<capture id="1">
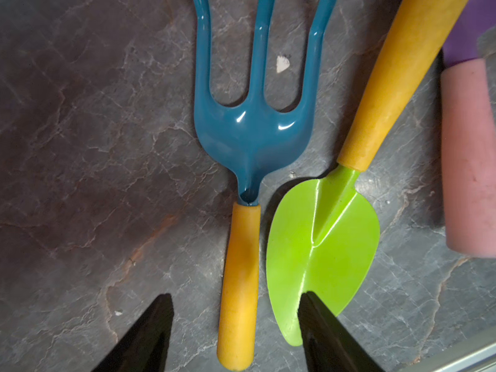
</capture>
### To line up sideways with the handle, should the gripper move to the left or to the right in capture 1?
right

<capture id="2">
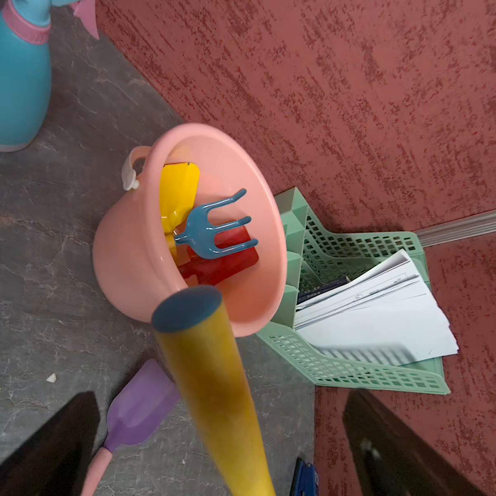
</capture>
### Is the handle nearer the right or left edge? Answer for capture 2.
left

